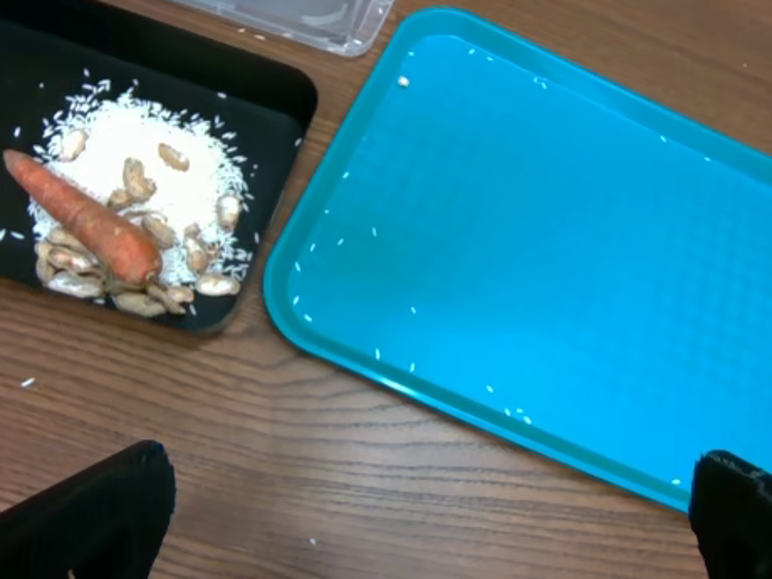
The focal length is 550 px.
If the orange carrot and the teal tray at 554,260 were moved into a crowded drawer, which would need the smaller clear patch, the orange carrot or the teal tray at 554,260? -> The orange carrot.
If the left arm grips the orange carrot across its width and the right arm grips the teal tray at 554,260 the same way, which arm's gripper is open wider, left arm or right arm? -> Right arm.
